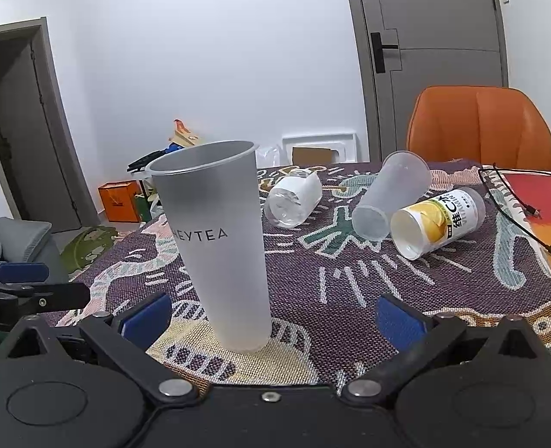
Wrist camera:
Compute the depth of the point at column 221, row 91 in camera coordinates. In feet, please. Roughly is fine.
6ft
Which of the two, the point at column 339, row 124 or the point at column 515, row 257, is further from the camera?
the point at column 339, row 124
What's the extra depth of the point at column 112, row 62 beyond the point at column 213, row 345? In feet, please. Roughly is fine.
6ft
how far the point at column 112, row 62 from the point at column 272, row 87
In feet, please. Roughly is fine.
4ft
Guess how far the point at column 272, row 87 is from the lens. In feet, please. Roughly is fine.
6ft
What's the camera's distance to the point at column 282, row 97? In feet, please. Roughly is fine.
6ft
